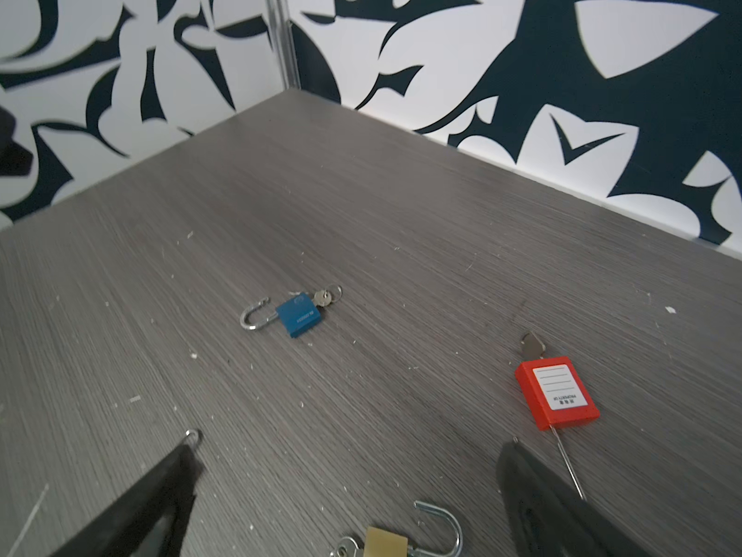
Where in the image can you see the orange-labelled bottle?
can't see any orange-labelled bottle
Where in the image can you see a blue padlock?
column 298, row 316
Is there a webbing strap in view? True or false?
false
